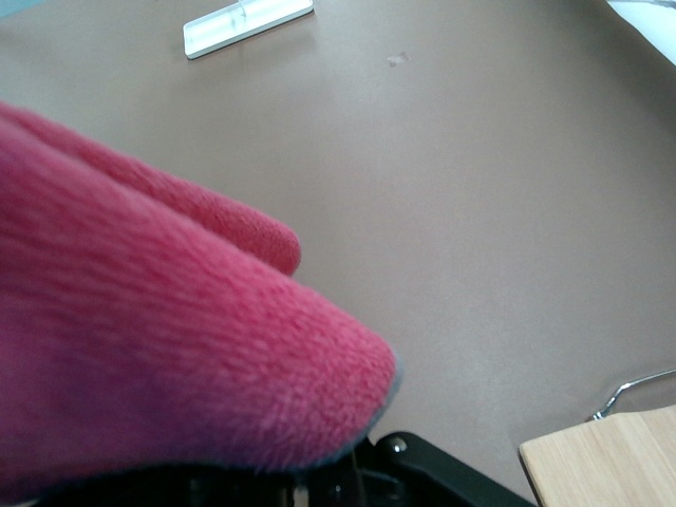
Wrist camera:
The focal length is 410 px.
**Question:** Depth of the cloth at (160, 349) from the viewer?
**Answer:** 7.4 centimetres

**Question:** What is the true 3D distance from point (162, 443) to point (339, 174)?
**Answer:** 44.2 centimetres

**Question:** i need the depth for point (54, 421)
**Answer:** 7.2 centimetres

**Question:** Which object, point (162, 443) or point (537, 211), has more distance to the camera?
**Answer:** point (537, 211)

**Question:** Taking 100 centimetres as the threshold, is point (414, 94) beyond it from the camera? Yes or no?
**Answer:** no

